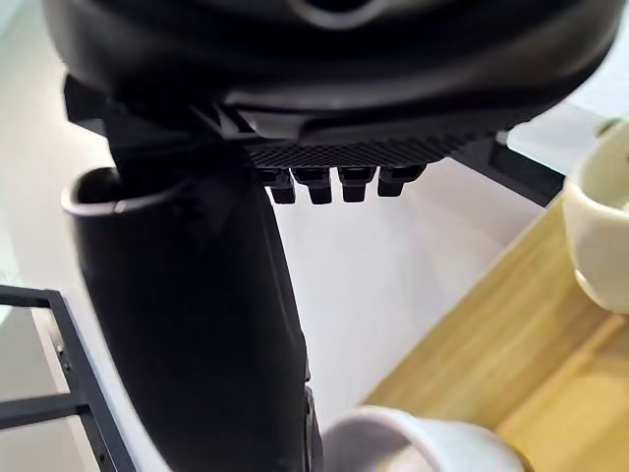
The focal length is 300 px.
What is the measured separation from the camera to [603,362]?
146 millimetres

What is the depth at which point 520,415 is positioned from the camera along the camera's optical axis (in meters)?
0.153

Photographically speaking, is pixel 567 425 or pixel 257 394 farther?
pixel 567 425

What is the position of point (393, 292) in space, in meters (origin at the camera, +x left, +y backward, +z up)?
(-0.061, -0.248, -0.044)

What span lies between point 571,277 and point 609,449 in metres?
0.081

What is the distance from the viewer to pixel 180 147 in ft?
0.161

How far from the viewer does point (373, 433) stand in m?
0.152

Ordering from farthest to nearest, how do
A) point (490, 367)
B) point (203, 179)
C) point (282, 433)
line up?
point (490, 367)
point (282, 433)
point (203, 179)

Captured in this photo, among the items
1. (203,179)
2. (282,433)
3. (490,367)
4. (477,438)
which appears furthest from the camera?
(490,367)

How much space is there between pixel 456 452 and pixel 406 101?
0.130 meters

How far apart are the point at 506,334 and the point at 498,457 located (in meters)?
0.058

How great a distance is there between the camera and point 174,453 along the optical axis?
0.200ft

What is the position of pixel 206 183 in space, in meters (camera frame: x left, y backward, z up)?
(0.019, -0.050, 0.010)

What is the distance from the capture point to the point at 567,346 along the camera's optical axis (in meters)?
0.153

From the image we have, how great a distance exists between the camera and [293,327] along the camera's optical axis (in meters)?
0.074

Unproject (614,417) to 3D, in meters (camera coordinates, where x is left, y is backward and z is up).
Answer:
(-0.140, -0.136, -0.084)

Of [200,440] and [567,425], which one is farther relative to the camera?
[567,425]

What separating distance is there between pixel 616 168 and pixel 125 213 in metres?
0.202

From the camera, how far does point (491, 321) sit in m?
0.165

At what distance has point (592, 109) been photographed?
8.64 inches

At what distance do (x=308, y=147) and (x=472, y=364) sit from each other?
0.521ft

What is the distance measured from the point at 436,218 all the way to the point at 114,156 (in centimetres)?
24.2

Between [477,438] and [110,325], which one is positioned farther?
[477,438]
